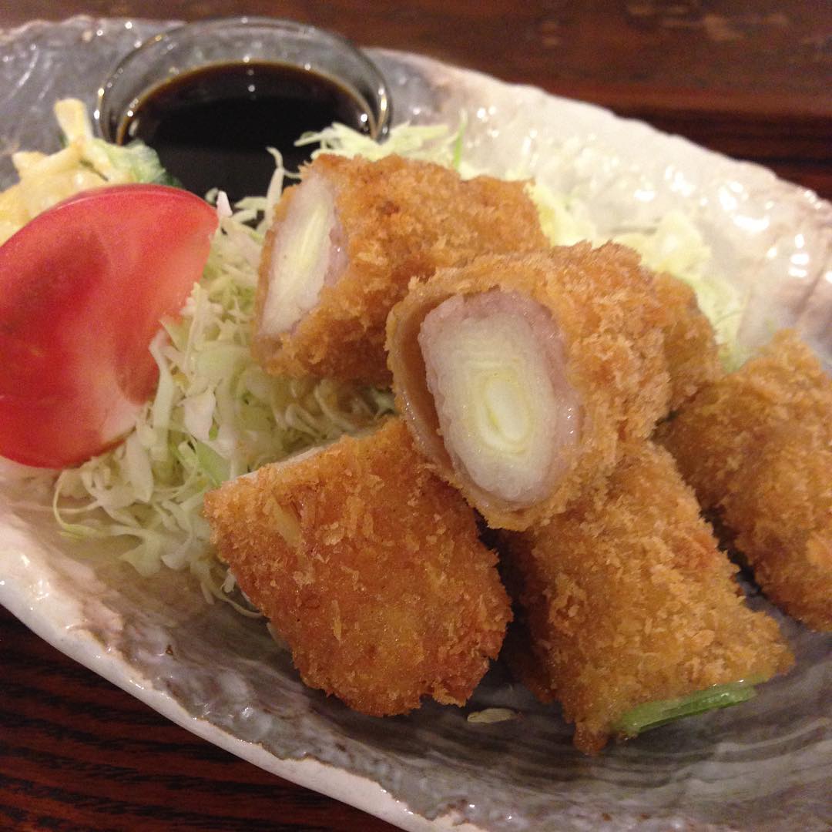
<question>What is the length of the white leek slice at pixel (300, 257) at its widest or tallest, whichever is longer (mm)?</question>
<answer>30 mm.</answer>
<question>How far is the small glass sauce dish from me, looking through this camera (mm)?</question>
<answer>272 mm.</answer>
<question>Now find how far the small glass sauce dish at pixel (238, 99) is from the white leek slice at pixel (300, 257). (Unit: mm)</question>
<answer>81 mm.</answer>
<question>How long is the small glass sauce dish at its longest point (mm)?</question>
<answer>71 mm.</answer>
